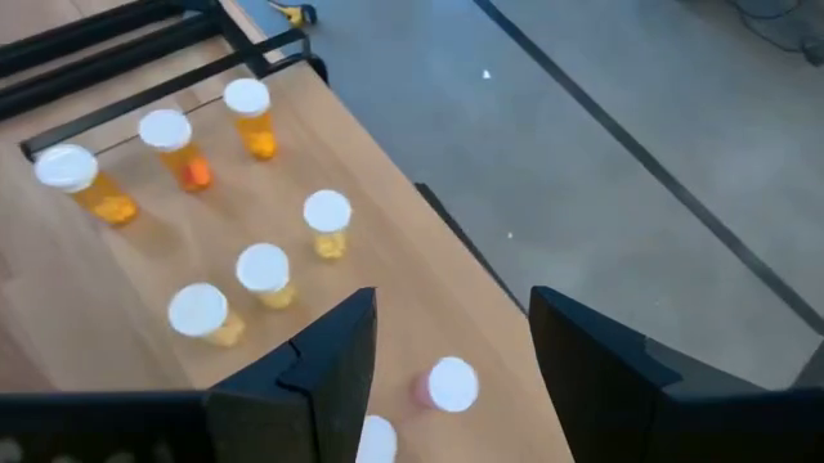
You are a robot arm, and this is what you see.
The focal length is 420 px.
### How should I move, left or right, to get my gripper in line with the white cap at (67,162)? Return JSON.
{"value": "left"}

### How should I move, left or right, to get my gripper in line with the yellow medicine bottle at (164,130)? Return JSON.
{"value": "left"}

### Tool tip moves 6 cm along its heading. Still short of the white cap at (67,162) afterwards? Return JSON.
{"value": true}

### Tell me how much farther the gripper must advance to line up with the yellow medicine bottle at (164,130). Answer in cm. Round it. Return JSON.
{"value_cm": 15}

